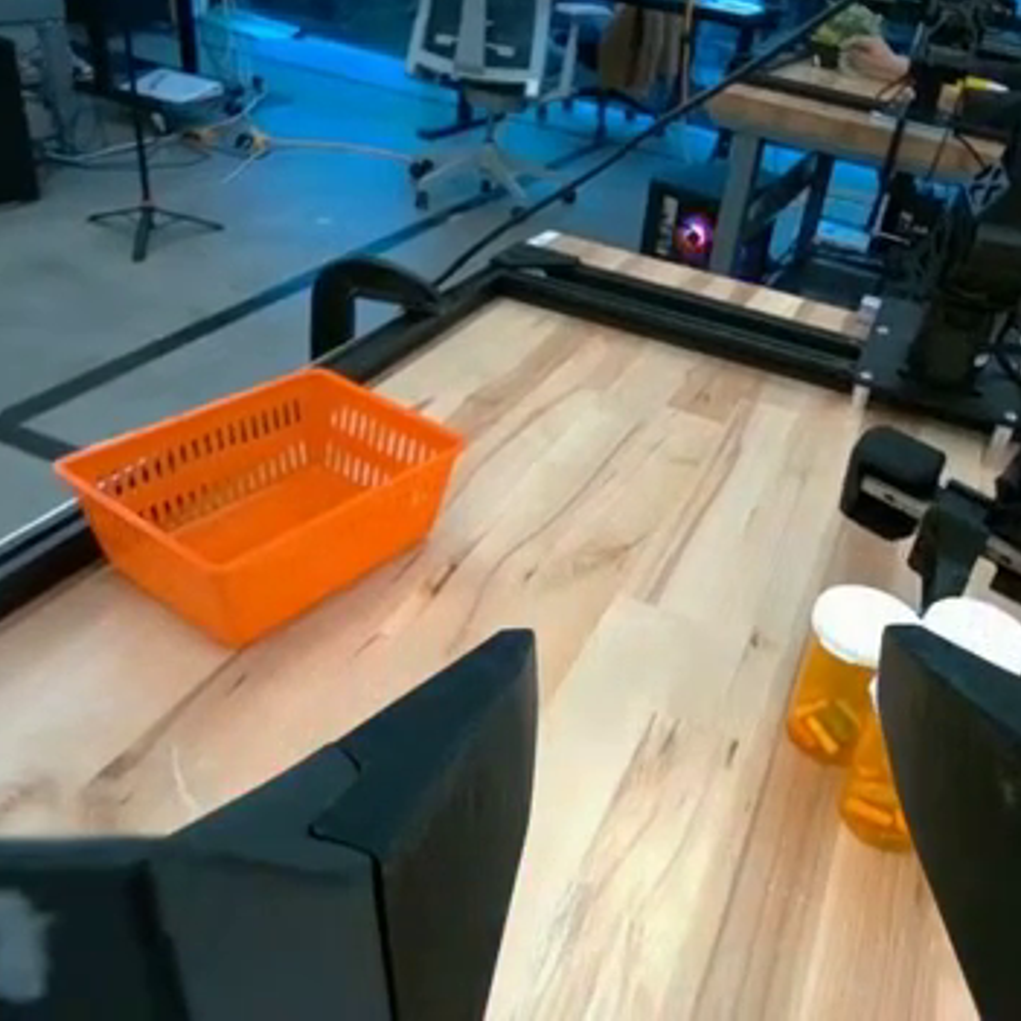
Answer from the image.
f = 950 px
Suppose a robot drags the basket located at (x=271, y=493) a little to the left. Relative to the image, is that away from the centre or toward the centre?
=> away from the centre
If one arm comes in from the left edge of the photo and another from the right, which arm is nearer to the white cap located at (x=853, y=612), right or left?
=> right
